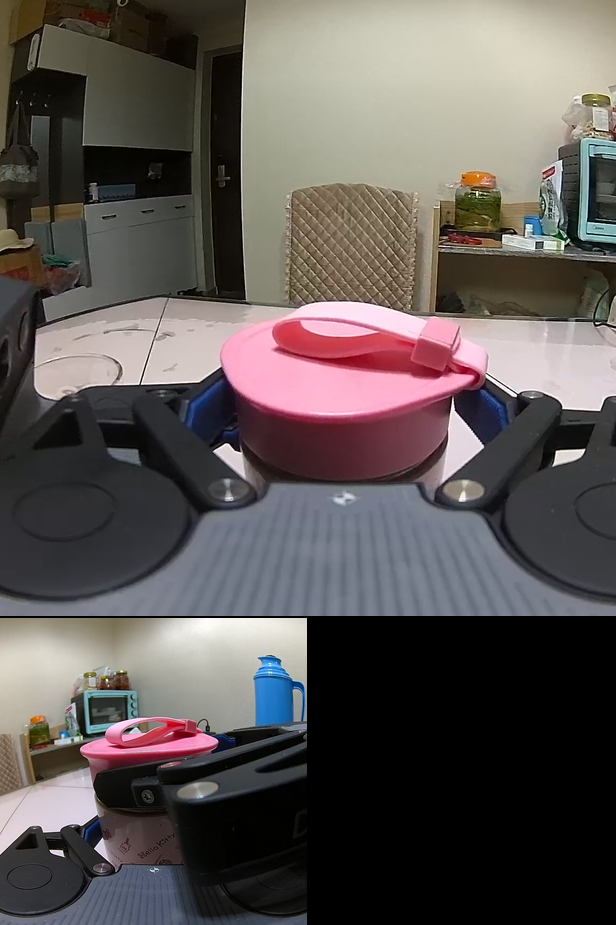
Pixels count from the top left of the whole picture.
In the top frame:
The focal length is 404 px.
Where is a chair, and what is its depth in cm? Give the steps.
Position in the image: (350, 245)
Edges: (284, 243), (416, 249)
Span in the image = √((416 − 284)² + (249 − 243)²) = 132 px
True span ≈ 42.1 cm
Distance from the camera = focal length × true span ÷ span in the image = 404 × 42.1 ÷ 132 = 128.9 cm
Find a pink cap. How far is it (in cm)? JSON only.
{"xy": [344, 401], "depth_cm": 10.5}
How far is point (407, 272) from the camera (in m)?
1.227
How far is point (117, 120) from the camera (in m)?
2.128
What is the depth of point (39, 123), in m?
1.789
